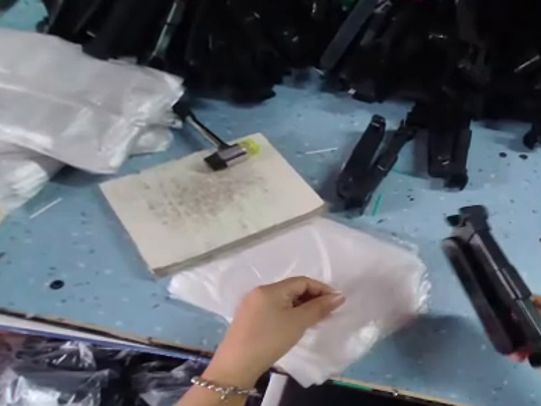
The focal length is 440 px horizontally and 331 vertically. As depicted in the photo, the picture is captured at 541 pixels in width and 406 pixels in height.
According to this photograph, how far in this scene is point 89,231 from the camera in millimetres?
545

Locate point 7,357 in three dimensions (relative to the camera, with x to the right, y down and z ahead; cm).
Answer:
(-43.0, 35.3, 85.5)

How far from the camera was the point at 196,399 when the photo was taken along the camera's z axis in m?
0.331

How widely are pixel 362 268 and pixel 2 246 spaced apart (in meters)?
0.387

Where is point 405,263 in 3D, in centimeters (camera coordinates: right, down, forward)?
(14.2, 8.4, 43.7)

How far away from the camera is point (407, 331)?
0.400 metres

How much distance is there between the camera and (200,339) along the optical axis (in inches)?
17.23

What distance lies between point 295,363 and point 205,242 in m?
0.182

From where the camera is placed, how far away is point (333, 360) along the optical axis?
1.290 ft

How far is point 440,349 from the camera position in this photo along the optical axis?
38.6 centimetres

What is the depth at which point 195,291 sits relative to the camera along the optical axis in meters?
0.461

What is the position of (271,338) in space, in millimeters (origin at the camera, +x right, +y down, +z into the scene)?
(1, 145, 352)

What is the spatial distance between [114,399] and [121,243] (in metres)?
0.413

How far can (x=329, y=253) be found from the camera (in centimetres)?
45.2

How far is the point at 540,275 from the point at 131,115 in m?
0.499

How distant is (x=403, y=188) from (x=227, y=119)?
254mm

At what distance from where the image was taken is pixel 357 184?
491mm
